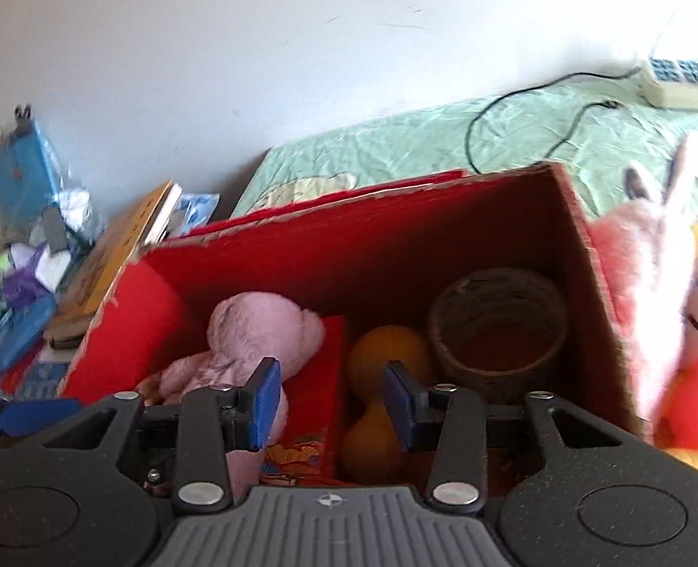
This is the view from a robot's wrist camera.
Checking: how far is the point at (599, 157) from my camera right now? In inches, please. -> 14.9in
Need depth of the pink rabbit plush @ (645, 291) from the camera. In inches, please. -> 6.6in
